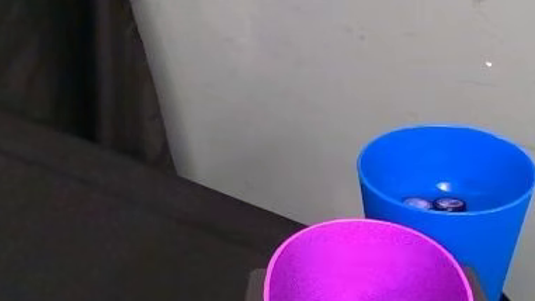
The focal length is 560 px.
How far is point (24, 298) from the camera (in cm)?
39.4
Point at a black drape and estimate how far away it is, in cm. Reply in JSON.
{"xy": [3, 3], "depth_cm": 72.8}
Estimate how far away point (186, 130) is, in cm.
98.3
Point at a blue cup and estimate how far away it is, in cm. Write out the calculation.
Position in the image: (424, 162)
Edge pixels: (383, 134), (516, 240)
Size in the image = √((516 − 383)² + (240 − 134)²) = 170 px
True size ≈ 6.5 cm
Depth = focal length × true size ÷ size in the image = 560 × 6.5 ÷ 170 = 21.4 cm
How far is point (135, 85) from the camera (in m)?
0.879
